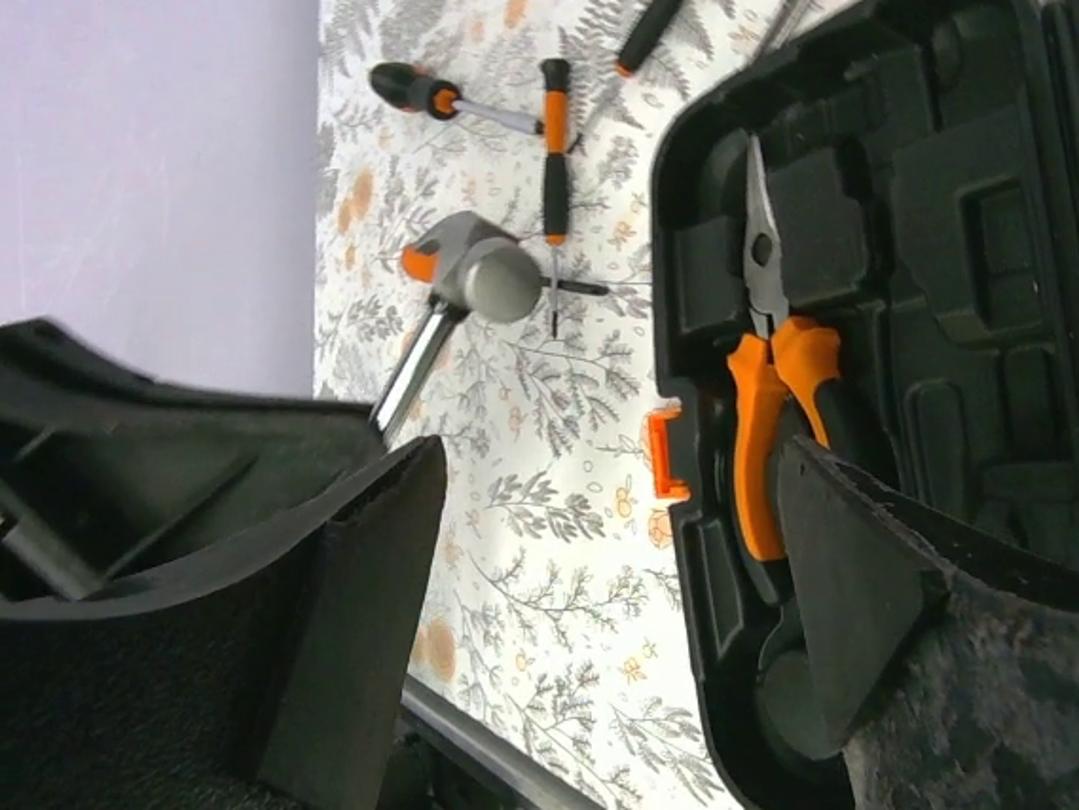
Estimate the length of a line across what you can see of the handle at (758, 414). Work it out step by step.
Real size ≈ 7.6 cm
Edges: (754, 336), (766, 559)
Size in the image = sqrt((766 - 754)^2 + (559 - 336)^2) = 223 px
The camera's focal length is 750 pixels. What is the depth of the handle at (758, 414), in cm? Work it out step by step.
Depth = focal length * real size / size in the image = 750 * 7.6 / 223 = 25.6 cm
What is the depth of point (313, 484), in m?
0.207
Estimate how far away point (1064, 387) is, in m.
0.184
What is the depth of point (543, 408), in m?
0.396
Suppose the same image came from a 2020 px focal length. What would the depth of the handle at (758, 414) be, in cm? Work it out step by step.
Depth = focal length * real size / size in the image = 2020 * 7.6 / 223 = 68.8 cm
